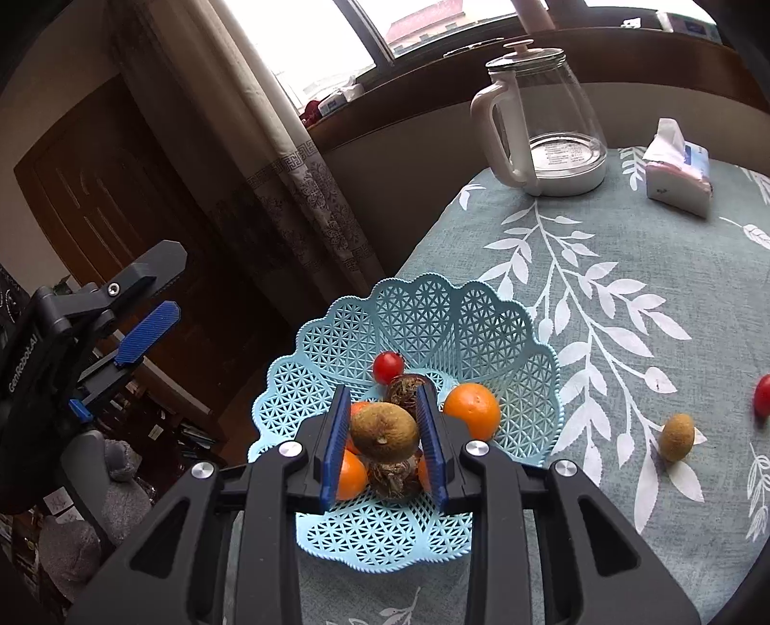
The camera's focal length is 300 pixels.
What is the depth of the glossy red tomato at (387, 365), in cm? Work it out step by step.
Real span ~ 2.7 cm
Endpoints: (373, 376), (401, 356)
Span in pixels = sqrt((401 - 373)**2 + (376 - 356)**2) = 34 px
Depth = focal length * real span / span in pixels = 300 * 2.7 / 34 = 23.8 cm
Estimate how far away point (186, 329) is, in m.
1.37
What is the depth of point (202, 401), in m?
1.50
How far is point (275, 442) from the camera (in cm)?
20.4
